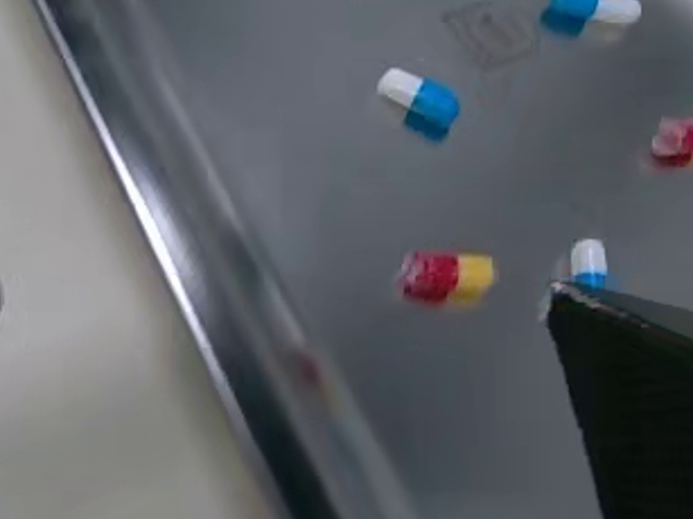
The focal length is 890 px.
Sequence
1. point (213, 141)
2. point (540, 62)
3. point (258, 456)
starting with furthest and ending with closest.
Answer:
point (540, 62), point (213, 141), point (258, 456)

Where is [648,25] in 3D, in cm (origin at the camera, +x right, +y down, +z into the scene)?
(7.9, -6.2, 24.6)

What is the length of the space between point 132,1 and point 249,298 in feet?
0.29

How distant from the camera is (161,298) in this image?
0.18m

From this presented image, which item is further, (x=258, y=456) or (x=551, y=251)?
(x=551, y=251)

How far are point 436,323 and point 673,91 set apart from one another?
0.10 m

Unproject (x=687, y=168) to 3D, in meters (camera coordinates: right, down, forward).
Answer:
(0.081, -0.022, 0.226)

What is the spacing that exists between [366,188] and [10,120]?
84 mm

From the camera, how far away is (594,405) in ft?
0.32

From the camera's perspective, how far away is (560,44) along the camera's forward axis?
0.24 meters

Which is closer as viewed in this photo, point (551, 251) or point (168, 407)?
point (168, 407)

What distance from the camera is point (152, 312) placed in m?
0.18

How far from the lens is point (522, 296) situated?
0.20 metres

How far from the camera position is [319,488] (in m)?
0.15

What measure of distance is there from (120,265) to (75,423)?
0.04 m

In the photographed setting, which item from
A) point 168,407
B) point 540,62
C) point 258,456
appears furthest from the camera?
point 540,62

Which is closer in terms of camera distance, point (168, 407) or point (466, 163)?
point (168, 407)

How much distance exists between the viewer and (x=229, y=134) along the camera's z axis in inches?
8.07

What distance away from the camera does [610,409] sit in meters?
0.10

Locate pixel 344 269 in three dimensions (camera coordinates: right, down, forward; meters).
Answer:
(-0.001, 0.002, 0.195)

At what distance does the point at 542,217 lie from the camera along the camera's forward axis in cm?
21.2

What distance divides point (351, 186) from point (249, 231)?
2.7 cm

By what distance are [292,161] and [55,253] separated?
58 millimetres
